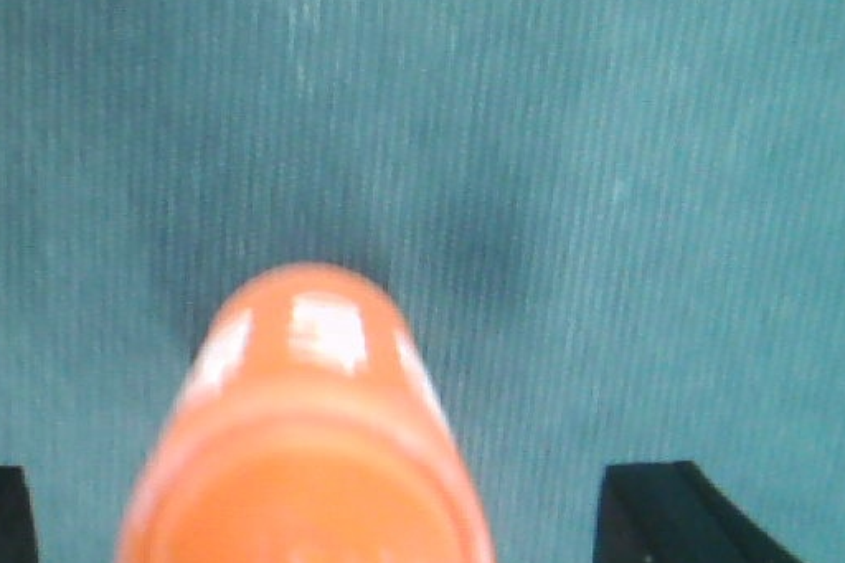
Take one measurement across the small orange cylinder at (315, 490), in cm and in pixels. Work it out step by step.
Physical span ≈ 4.4 cm
Opposite edges: (136, 490), (474, 490)
Apparent span = 474 − 136 = 338 px
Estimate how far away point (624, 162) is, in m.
0.165
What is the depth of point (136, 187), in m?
0.168
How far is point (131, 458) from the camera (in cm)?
18.2
